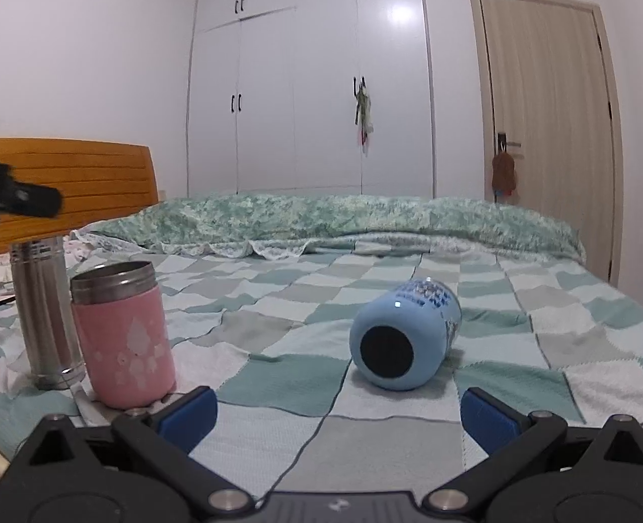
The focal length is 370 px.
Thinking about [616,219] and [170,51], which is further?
[170,51]

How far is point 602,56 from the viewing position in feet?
5.36

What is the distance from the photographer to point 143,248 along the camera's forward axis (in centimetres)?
125.5

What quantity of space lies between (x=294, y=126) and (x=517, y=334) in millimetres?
2226

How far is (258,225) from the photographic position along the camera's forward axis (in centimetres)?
125.6

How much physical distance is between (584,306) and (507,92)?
1980mm

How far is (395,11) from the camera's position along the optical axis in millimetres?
2018

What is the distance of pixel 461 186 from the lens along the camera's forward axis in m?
2.08

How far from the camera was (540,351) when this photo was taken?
32.4 cm

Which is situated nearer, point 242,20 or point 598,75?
point 598,75

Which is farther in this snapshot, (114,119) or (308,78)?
(308,78)

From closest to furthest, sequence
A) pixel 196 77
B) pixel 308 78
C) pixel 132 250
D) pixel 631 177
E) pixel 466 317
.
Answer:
pixel 466 317, pixel 132 250, pixel 631 177, pixel 308 78, pixel 196 77

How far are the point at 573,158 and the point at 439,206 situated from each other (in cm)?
147.4

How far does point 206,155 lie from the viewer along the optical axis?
258.6cm

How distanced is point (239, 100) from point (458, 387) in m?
2.59

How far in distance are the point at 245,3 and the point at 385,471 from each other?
3043 mm

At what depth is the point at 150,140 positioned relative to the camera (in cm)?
225.6

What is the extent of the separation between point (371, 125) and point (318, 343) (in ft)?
6.71

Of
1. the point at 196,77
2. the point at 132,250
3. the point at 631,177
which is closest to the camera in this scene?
the point at 132,250

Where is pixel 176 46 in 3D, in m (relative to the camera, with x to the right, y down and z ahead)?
(-1.102, -1.652, 2.345)

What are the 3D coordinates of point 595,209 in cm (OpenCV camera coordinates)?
(166.0, -36.8, 182.3)

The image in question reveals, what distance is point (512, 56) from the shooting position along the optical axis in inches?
72.74

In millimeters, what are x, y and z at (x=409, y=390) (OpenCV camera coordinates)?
(72, 105, 290)
